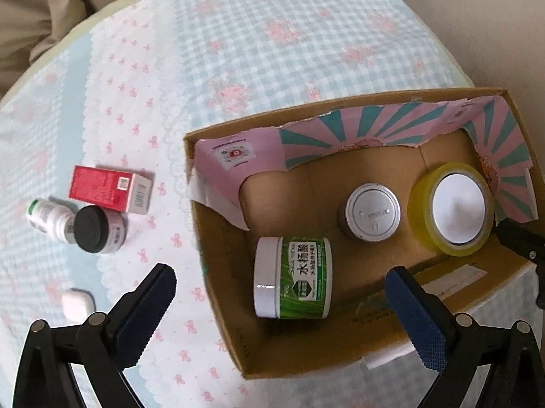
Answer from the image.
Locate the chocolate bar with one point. I'd need a view that shows the chocolate bar, and this one doesn't.
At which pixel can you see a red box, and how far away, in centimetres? (110, 190), 21.8 centimeters
